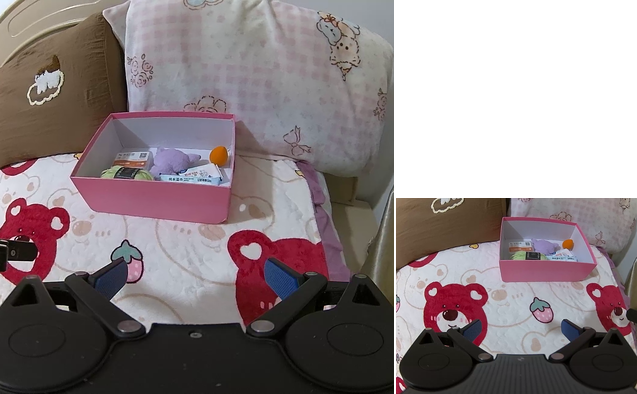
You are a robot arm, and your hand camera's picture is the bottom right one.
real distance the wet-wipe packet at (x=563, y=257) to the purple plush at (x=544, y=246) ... 3 inches.
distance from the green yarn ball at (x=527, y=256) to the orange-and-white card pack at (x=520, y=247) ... 3 inches.
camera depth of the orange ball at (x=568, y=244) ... 17 inches.
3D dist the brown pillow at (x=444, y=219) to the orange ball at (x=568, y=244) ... 19 inches.
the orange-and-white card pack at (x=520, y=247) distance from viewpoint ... 16 inches.
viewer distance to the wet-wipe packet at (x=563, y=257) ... 15 inches.
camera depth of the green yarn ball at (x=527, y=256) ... 13 inches.
